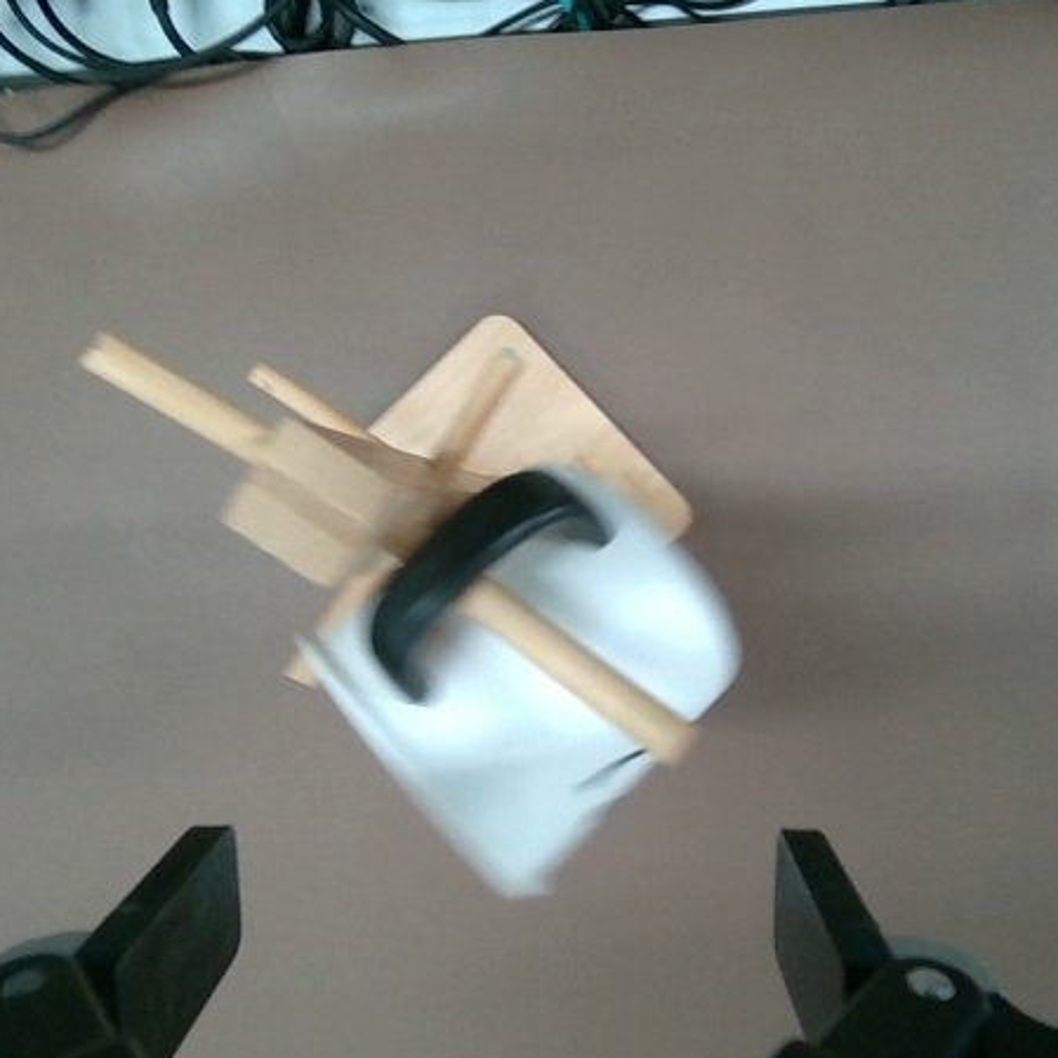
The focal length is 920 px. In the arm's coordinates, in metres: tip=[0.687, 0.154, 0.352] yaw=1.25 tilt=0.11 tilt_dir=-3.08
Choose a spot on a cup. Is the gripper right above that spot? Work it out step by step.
Cup: pixel (538, 703)
Going straight down, the gripper lands at: (539, 777)
Gap right in the picture ≈ 0.000 m
Gap up in the picture ≈ 0.021 m
Picture right, in the arm's axes = (cos(yaw), sin(yaw)) = (cos(1.25), sin(1.25)) = (0.315, 0.949)
Picture up, in the arm's axes = (-sin(yaw), cos(yaw)) = (-0.949, 0.315)
Move = gap right · picture right + gap up · picture up = 0.000 · (0.315, 0.949) + 0.021 · (-0.949, 0.315) = (-0.020, 0.007) m
New position = tip + move = (0.687, 0.154) + (-0.020, 0.007) = (0.667, 0.161) m
Distance to move = √((-0.020)² + 0.007²) = 0.021 m
Lined up (within 0.02 m)? 0.021 ≥ 0.02, so no
